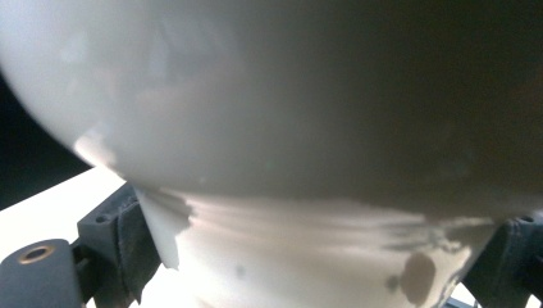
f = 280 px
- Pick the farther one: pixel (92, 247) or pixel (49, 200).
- Pixel (49, 200).
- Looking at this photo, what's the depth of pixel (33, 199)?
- 398 mm.
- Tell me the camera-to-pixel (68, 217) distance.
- 369 mm.
